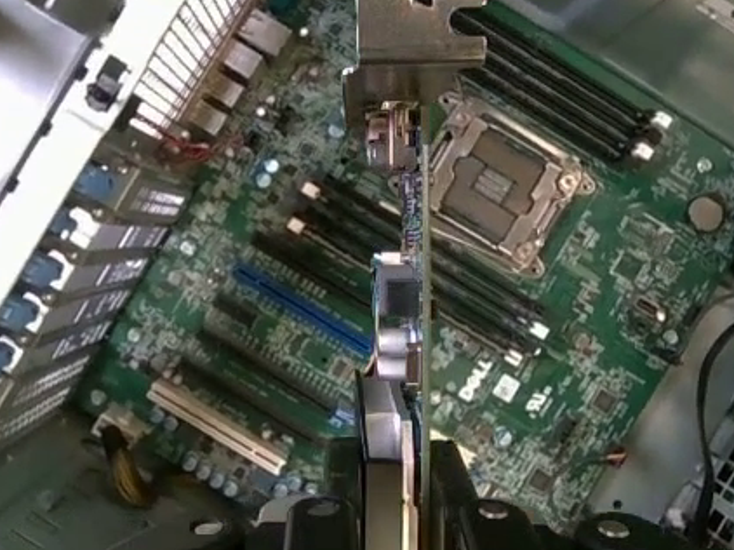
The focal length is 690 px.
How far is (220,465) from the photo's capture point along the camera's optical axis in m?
0.392

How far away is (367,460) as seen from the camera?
15.5cm

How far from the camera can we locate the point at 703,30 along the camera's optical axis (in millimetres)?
305

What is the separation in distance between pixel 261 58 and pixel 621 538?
0.306 meters

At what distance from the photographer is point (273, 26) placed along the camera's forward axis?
35.4 centimetres

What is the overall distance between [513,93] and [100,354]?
27.7 cm

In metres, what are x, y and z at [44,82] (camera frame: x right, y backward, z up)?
(-0.191, -0.395, 0.114)

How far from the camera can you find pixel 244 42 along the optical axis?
0.357 metres

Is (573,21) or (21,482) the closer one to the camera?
(21,482)

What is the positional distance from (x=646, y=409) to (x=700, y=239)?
105mm

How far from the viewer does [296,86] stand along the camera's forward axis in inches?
15.12

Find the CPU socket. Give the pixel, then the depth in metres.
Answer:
[500, 190], 0.390 metres

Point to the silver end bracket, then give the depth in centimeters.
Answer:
(416, 20), 14.9 centimeters

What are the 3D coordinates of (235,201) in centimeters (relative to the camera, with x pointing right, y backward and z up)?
(-7.5, -38.6, 4.2)

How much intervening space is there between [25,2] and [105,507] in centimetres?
28.9

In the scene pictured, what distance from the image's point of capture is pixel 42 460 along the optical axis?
0.333m

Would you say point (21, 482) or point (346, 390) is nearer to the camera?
point (21, 482)

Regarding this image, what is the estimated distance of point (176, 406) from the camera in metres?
0.379

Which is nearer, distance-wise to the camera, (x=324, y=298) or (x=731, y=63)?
(x=731, y=63)
